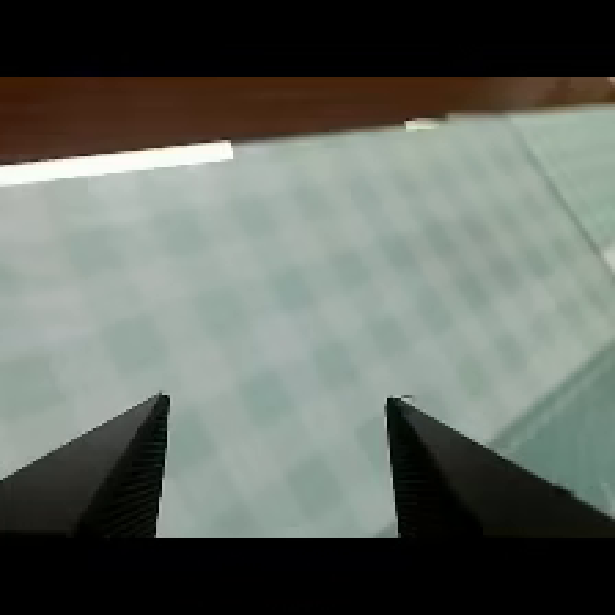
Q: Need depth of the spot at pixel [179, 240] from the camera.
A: 515 mm
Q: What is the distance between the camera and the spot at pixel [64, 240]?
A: 458 mm
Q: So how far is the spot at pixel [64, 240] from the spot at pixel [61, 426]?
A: 134 mm
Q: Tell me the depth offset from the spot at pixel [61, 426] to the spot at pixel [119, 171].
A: 111 mm
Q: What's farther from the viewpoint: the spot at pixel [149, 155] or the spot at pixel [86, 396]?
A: The spot at pixel [149, 155]
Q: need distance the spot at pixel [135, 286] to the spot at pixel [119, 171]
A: 102 mm
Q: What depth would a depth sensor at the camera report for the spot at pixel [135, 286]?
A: 474 mm
